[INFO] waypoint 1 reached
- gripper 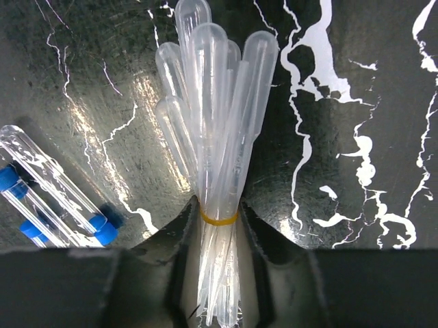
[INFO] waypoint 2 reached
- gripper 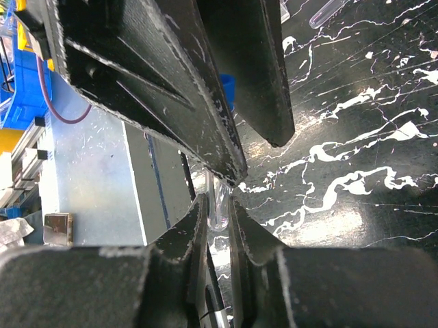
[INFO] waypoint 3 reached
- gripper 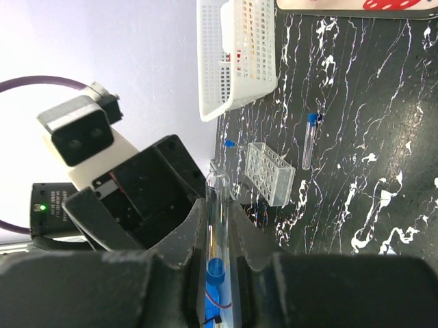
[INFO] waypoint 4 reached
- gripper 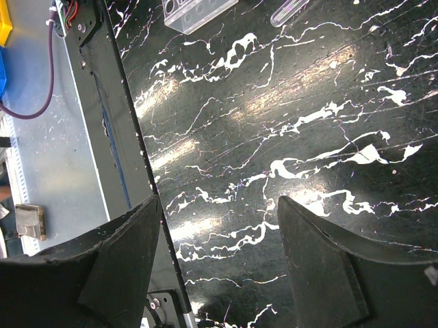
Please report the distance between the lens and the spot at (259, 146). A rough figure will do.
27 centimeters.
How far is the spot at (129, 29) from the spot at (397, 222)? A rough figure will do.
40 centimeters.
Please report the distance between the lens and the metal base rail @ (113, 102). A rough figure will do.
41 centimeters.
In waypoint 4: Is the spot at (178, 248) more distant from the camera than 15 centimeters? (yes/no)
Yes.
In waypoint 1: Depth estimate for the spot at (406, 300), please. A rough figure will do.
3 centimeters.
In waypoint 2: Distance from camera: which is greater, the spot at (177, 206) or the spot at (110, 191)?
The spot at (110, 191).
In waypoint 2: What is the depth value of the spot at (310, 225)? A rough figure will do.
27 centimeters.
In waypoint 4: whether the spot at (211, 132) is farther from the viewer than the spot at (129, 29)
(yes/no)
No.
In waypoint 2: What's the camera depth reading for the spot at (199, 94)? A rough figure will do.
9 centimeters.
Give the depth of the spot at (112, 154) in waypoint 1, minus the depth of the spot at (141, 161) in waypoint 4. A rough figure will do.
-23 centimeters.
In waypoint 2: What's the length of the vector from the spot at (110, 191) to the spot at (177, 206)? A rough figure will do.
19 centimeters.
